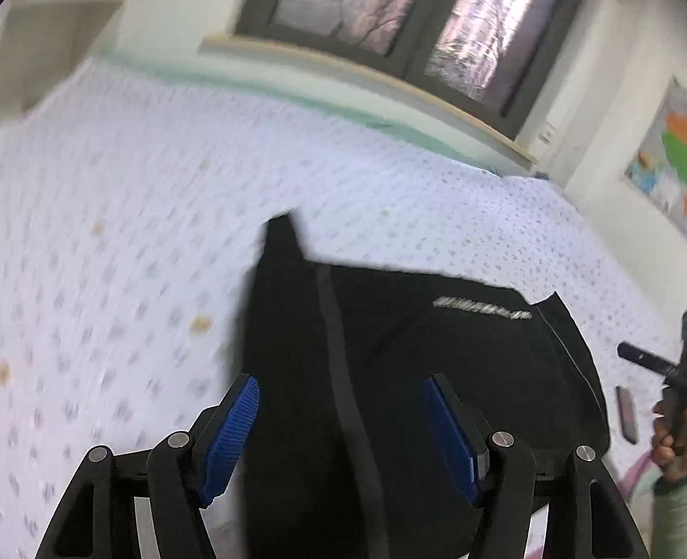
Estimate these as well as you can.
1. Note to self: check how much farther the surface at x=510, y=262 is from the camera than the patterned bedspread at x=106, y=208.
32.6 cm.
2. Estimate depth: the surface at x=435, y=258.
50.0 cm.
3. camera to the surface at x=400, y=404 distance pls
21.0 cm.
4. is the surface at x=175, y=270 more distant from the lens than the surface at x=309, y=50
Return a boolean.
False
